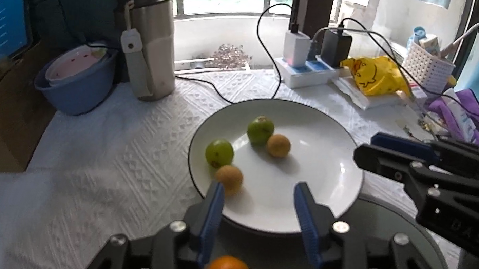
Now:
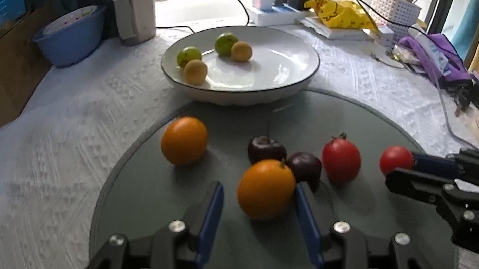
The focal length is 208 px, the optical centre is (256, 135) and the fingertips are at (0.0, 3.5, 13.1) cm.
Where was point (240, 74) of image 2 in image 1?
[278, 178]
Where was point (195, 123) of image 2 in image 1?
[237, 266]
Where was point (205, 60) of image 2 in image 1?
[238, 158]
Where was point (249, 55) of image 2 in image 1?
[287, 150]
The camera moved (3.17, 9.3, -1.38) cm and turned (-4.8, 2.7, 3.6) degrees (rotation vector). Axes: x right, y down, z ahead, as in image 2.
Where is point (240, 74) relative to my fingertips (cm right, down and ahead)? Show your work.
Same point in image 1: (278, 178)
Lens distortion: small
Without the rotation = (278, 178) rotated by (4.8, -2.7, -3.6) degrees = (270, 159)
Shift in y = 159 - 74 = 85 px
Pixels from centre = 159 - 135 = 24 px
Depth = (focal length · move down - pixels from centre · move ahead) / shift = (208 · 9.3 - 24 · (-1.38)) / 85 = (1934.4 - (-33.12)) / 85 = 1967.52 / 85 = 23.1 cm
Right of the camera ≈ -1.9 cm
Down from the camera ≈ -7.1 cm
Offset = (right, down, depth) - fingertips = (-1.9, -7.1, 23.1) - (0.0, 3.5, 13.1) = (-1.9, -10.6, 10.0) cm
Between the fingers? no
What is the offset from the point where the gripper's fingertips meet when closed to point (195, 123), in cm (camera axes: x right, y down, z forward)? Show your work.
Same point in image 1: (237, 266)
Lens distortion: too large to triangulate
Estimated depth ≈ 14.4 cm
Right of the camera ≈ -4.4 cm
Down from the camera ≈ -0.9 cm
Offset = (right, down, depth) - fingertips = (-4.4, -0.9, 14.4) - (0.0, 3.5, 13.1) = (-4.4, -4.4, 1.3) cm
Between the fingers? no
